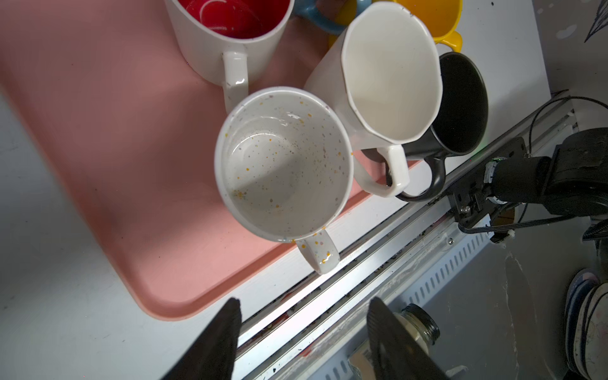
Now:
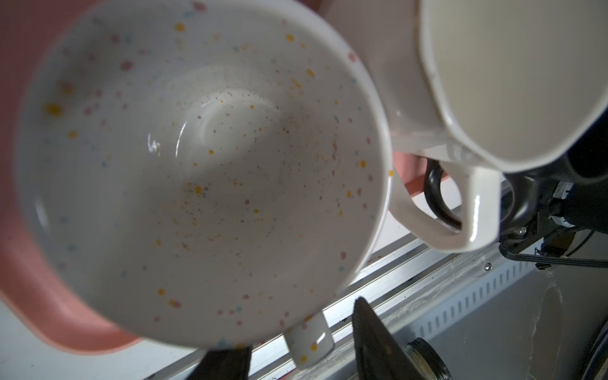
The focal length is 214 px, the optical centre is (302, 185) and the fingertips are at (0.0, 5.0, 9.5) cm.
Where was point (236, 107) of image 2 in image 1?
[260, 141]
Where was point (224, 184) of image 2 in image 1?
[256, 189]
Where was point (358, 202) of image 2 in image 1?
[340, 173]
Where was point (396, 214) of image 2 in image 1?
[364, 186]
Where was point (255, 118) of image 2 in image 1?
[272, 146]
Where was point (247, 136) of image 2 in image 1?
[268, 157]
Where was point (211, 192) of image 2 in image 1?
[248, 195]
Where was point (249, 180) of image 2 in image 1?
[271, 185]
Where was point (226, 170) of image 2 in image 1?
[257, 180]
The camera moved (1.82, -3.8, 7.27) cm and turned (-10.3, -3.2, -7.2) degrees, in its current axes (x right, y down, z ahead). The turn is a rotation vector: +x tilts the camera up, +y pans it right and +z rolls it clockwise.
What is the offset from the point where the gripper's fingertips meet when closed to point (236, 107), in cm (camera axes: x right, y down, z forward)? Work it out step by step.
Match in image 1: (260, 141)
Lens distortion: small
Without the rotation = (260, 141) rotated by (10.3, 3.2, 7.2) degrees = (279, 95)
Shift in x = 279 - 236 = 43 px
Pixels from centre = 279 - 302 = -23 px
Depth = (focal length × move right - pixels from centre × move ahead) / shift = (214 × 1.82 - (-23) × 7.27) / 43 = (389.48 - (-167.21)) / 43 = 556.69 / 43 = 12.9 cm
Right of the camera ≈ -4.0 cm
Down from the camera ≈ -4.4 cm
From the fingertips = (right, down, depth) - fingertips = (-4.0, -4.4, 12.9) - (0.0, 5.0, 9.5) = (-4.0, -9.4, 3.4) cm
Between the fingers? no
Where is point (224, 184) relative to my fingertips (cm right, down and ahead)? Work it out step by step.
Match in image 1: (256, 189)
Lens distortion: small
Without the rotation = (256, 189) rotated by (10.3, 3.2, 7.2) degrees = (270, 145)
Shift in x = 270 - 224 = 46 px
Pixels from centre = 270 - 302 = -32 px
Depth = (focal length × move right - pixels from centre × move ahead) / shift = (214 × 1.82 - (-32) × 7.27) / 46 = (389.48 - (-232.64)) / 46 = 622.12 / 46 = 13.5 cm
Right of the camera = (x - centre x) × depth / focal length = (224 - 302) × 13.5 / 214 = -4.9 cm
Down from the camera = (y - centre y) × depth / focal length = (184 - 185) × 13.5 / 214 = -0.1 cm
From the fingertips = (right, down, depth) - fingertips = (-4.9, -0.1, 13.5) - (0.0, 5.0, 9.5) = (-4.9, -5.1, 4.0) cm
Between the fingers? no
